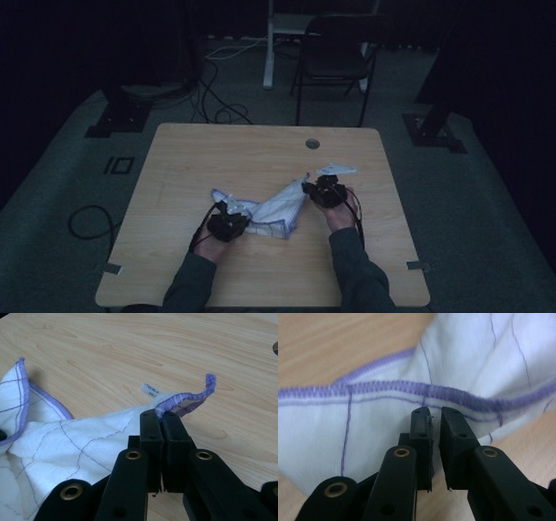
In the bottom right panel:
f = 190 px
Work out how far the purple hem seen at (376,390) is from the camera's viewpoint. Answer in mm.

Depth: 122 mm.

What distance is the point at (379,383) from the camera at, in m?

It's 0.125 m away.

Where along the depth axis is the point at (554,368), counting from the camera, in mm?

Roughly 126 mm.

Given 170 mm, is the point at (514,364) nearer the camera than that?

yes

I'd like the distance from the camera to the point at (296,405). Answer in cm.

Its depth is about 12.4 cm.

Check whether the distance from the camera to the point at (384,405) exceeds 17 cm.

no

